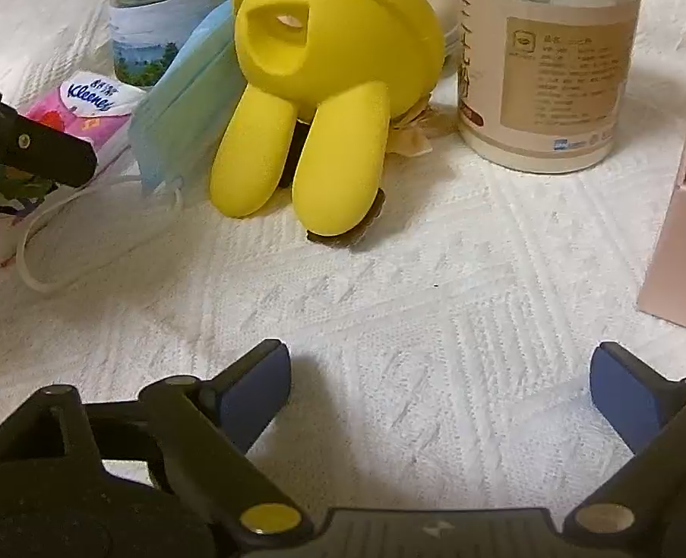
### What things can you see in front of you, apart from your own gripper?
Yellow toy, face mask, Kleenex pack, containers, pink object, white fabric

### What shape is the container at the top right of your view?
Cylindrical

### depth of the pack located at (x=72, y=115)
The range from the camera to the pack located at (x=72, y=115) is 24.3 cm.

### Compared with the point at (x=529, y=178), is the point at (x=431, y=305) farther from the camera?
No

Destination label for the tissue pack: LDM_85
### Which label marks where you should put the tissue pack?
LDM_85

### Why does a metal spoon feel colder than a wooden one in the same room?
Metal conducts heat away from the skin faster than wood does.

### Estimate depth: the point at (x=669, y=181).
Looking through the camera, the point at (x=669, y=181) is about 20.9 cm away.

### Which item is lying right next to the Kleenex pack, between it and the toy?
The light blue face mask

